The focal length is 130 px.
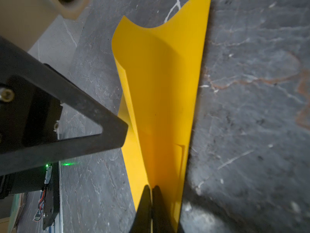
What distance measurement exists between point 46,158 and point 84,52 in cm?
30.4

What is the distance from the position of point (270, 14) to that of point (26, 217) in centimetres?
70.5

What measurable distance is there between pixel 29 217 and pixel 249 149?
2.005 feet

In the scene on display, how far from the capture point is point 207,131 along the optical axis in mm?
81

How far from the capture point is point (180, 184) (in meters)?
0.085

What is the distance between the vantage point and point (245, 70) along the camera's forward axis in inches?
2.87

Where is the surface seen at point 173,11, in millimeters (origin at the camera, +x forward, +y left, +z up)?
(121, -17, 90)

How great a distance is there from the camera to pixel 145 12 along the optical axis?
0.509ft

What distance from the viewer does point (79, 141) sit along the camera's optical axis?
0.077 metres

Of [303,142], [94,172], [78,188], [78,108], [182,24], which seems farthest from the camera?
[78,188]

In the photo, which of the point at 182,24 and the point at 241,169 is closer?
the point at 241,169

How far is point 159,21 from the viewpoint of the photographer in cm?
13.3

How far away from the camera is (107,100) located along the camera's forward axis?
183 mm

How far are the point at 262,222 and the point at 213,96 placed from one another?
0.201ft

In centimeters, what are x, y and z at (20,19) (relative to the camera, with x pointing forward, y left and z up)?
(8.6, 9.0, 6.2)

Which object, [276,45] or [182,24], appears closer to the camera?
[276,45]

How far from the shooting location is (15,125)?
6.9 centimetres
